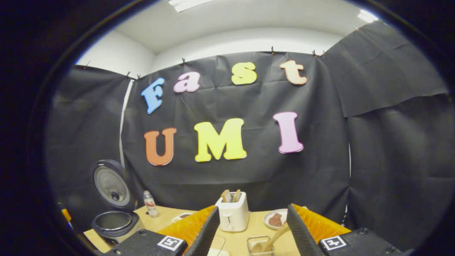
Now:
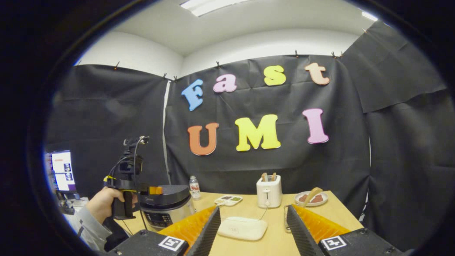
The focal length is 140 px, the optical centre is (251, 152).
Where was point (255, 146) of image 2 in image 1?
[217, 156]
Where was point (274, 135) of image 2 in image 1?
[239, 143]
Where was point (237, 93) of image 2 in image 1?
[199, 93]
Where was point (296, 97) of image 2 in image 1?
[267, 98]
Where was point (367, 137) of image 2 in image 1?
[347, 144]
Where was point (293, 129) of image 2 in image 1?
[261, 136]
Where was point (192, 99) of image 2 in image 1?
[151, 100]
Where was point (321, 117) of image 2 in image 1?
[295, 122]
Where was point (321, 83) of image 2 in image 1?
[297, 83]
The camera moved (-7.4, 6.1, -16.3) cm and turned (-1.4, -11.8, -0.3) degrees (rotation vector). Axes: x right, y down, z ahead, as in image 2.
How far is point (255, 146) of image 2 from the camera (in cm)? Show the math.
Same point in image 1: (217, 156)
Lens distortion: small
Corrected for the turn = (217, 156) rotated by (1.4, 11.8, 0.3) degrees = (246, 152)
Shift in x = 246 - 255 = -9 px, too small to triangulate
Depth ≈ 113.4 cm
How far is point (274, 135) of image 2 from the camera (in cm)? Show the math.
Same point in image 1: (239, 143)
Lens distortion: small
Corrected for the turn = (239, 143) rotated by (1.4, 11.8, 0.3) degrees = (268, 140)
Shift in x = 268 - 274 = -6 px, too small to triangulate
Depth ≈ 110.7 cm
